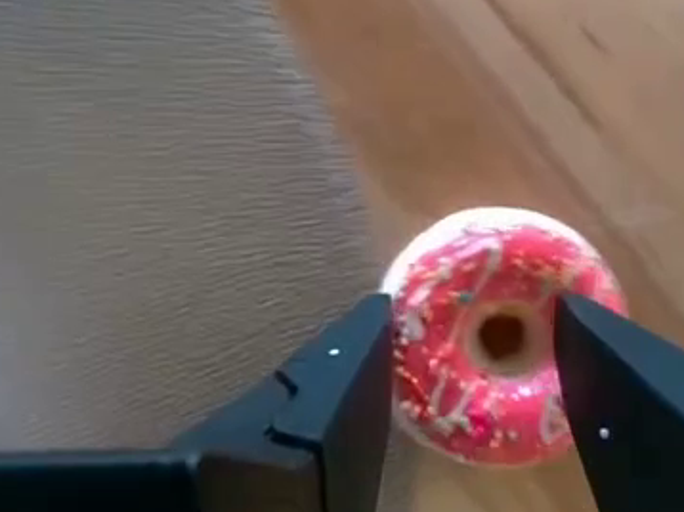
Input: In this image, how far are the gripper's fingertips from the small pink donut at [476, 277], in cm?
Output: 0.7 centimetres.
